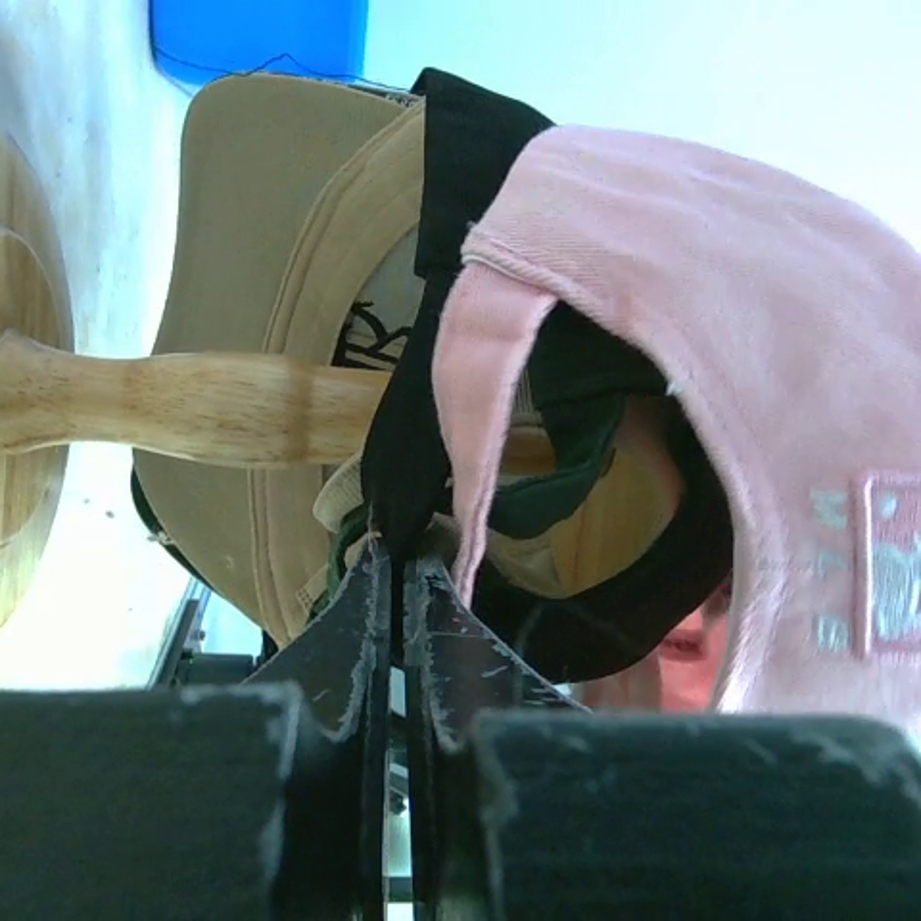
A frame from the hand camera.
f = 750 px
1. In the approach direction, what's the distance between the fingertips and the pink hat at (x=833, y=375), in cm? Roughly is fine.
3
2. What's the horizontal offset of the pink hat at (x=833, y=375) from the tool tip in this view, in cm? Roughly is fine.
9 to the right
